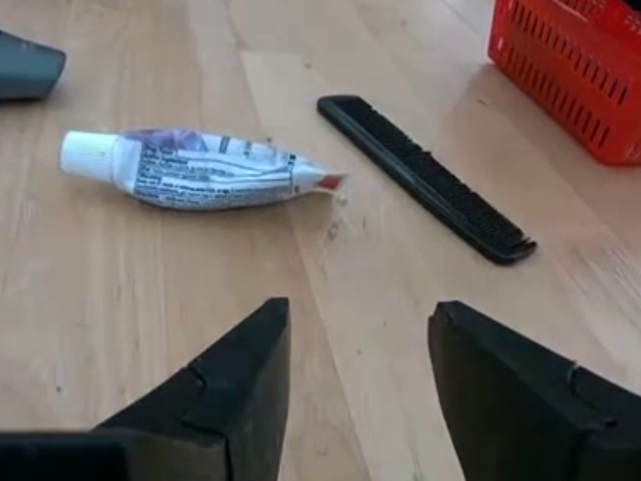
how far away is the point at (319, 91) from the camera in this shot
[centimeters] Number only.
29.2
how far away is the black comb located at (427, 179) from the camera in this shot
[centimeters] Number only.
23.8
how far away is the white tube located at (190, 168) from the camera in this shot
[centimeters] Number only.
19.4
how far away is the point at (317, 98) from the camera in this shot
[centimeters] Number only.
28.7
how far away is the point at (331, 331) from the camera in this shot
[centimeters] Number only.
17.3
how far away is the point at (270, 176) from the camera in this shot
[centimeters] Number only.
19.1
